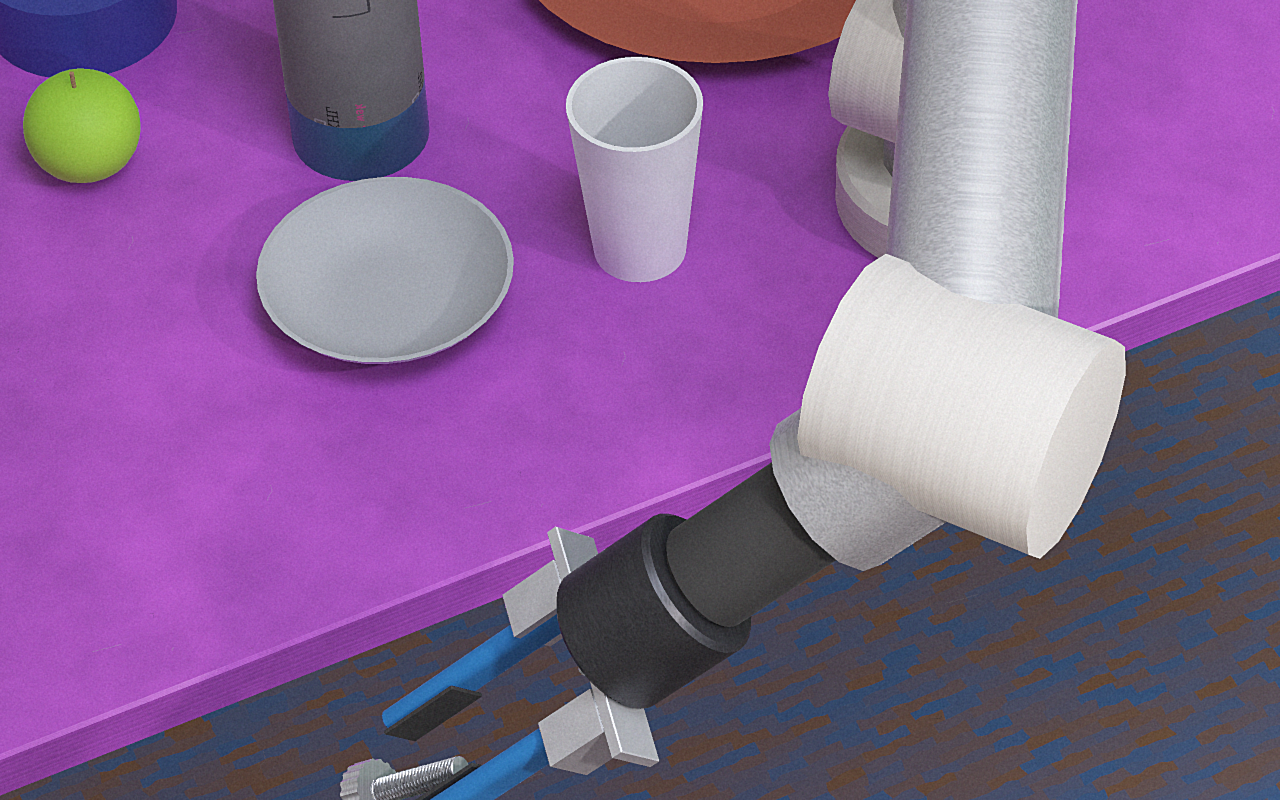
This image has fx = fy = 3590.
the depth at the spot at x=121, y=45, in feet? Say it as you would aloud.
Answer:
Seven feet
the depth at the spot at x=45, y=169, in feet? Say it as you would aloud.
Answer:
Six feet
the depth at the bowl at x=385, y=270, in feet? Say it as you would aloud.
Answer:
Six feet
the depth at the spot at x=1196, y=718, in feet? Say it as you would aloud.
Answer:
Nine feet
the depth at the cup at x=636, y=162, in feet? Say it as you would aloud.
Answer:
Six feet
